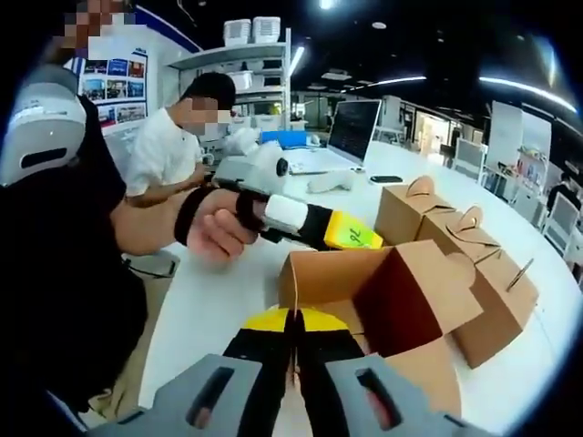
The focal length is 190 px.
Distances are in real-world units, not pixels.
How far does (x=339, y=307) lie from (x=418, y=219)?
151 mm

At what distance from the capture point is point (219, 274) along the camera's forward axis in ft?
0.77

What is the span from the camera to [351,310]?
0.575 feet

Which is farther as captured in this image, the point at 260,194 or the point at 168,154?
the point at 168,154

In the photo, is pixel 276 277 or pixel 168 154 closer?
pixel 276 277

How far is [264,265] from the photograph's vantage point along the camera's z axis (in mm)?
254

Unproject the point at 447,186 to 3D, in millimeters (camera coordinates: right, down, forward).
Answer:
(604, -131, 571)

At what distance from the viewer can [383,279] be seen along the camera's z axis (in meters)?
0.17

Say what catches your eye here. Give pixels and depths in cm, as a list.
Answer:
- open paper box (364, 291): 17.6 cm
- laptop (351, 127): 66.4 cm
- white tabletop (209, 300): 19.7 cm

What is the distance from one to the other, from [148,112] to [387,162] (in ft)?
8.94

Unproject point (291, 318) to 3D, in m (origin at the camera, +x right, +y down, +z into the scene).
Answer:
(-0.001, 0.058, 0.103)

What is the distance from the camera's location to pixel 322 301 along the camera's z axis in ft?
0.60

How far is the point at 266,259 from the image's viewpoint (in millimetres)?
263

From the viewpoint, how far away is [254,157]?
19.1cm

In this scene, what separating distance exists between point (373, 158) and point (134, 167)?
3.221ft

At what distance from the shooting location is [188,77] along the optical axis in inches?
83.47

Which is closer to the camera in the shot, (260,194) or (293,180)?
(260,194)

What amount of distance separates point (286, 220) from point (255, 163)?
0.232ft
